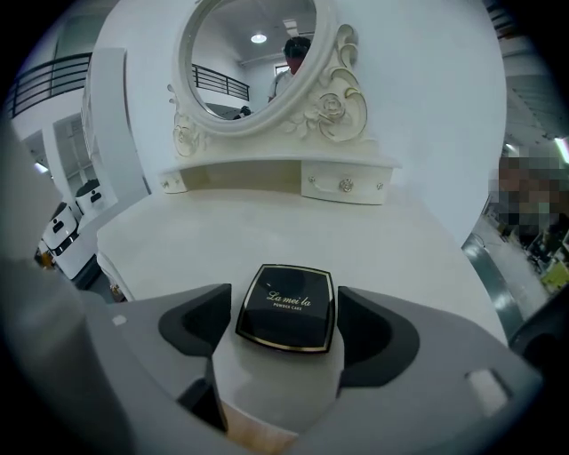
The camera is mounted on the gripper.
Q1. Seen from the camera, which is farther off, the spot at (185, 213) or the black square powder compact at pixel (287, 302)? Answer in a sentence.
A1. Between the spot at (185, 213) and the black square powder compact at pixel (287, 302), the greater distance from the camera belongs to the spot at (185, 213).

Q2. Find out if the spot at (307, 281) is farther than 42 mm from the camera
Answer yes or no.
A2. Yes.

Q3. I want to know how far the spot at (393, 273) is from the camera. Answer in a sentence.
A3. Relative to the camera, the spot at (393, 273) sits at a depth of 12.9 cm.

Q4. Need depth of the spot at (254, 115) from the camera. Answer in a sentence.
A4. In camera coordinates, the spot at (254, 115) has a depth of 30.8 cm.

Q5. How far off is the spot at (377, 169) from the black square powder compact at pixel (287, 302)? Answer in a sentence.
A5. The segment joining the black square powder compact at pixel (287, 302) and the spot at (377, 169) has a length of 26.3 cm.

